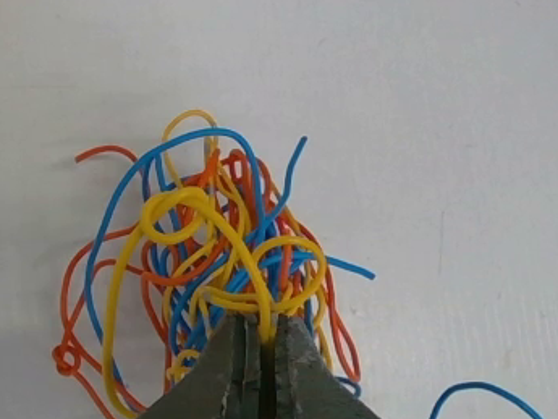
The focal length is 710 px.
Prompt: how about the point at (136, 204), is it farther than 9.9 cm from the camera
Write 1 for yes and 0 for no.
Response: 1

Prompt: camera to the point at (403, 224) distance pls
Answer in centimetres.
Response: 26.0 cm.

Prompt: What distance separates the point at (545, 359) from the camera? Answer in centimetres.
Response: 26.8 cm.

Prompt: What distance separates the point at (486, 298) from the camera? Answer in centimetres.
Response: 26.5 cm.

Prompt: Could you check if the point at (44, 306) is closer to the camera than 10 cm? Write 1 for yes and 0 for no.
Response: 0

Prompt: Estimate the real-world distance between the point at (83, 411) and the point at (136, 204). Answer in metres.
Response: 0.068 m.

